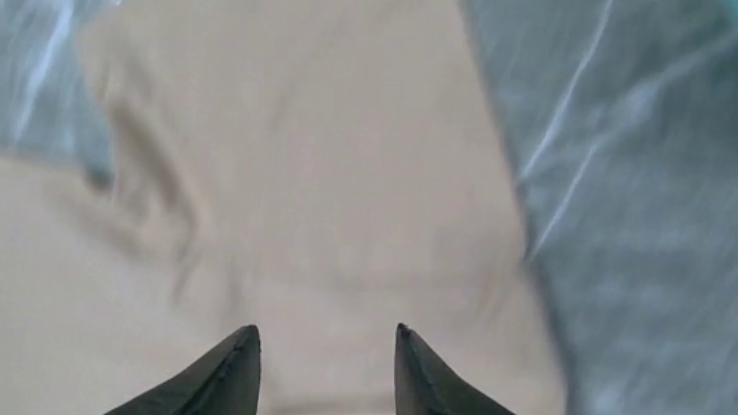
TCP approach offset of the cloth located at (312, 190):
125 mm.
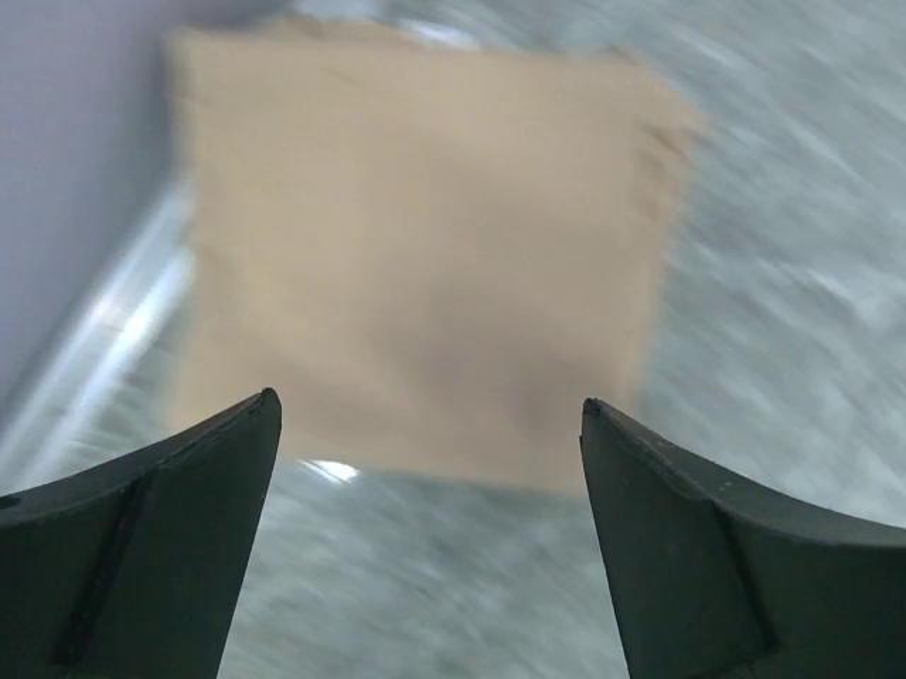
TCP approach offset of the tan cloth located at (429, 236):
149 mm.
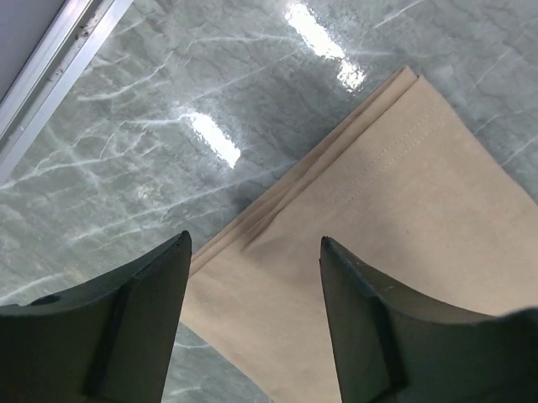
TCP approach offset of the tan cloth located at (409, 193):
38 mm.
